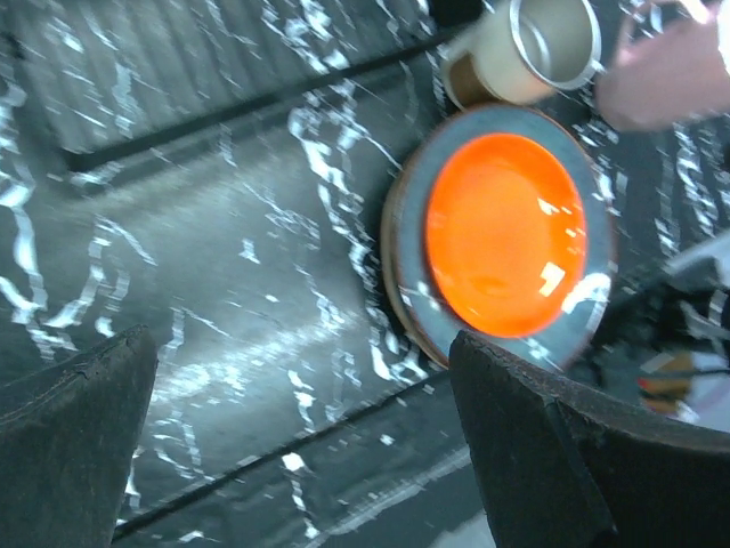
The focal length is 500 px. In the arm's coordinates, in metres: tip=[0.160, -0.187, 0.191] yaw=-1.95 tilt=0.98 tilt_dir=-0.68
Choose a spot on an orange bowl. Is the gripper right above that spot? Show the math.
Orange bowl: pixel (504, 216)
Going straight down, the gripper lands at: (192, 316)
Offset right in the image: about 0.236 m
Offset up in the image: about 0.075 m
Image right, in the arm's axes = (cos(yaw), sin(yaw)) = (cos(-1.95), sin(-1.95)) = (-0.370, -0.929)
Image up, in the arm's axes = (-sin(yaw), cos(yaw)) = (0.929, -0.370)
Move = offset right * image right + offset up * image up = 0.236 * (-0.370, -0.929) + 0.075 * (0.929, -0.370) = (-0.018, -0.247) m
Goal = tip + move = (0.160, -0.187) + (-0.018, -0.247) = (0.142, -0.434) m
Length of the move = sqrt((-0.018)^2 + (-0.247)^2) = 0.248 m
Lined up (within 0.02 m)? 0.248 >= 0.02, so no
